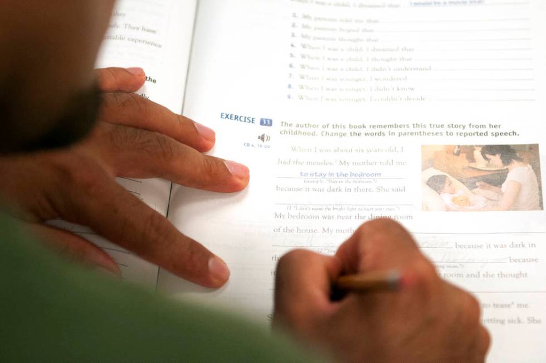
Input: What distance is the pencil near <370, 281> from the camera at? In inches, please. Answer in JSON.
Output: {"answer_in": 19}
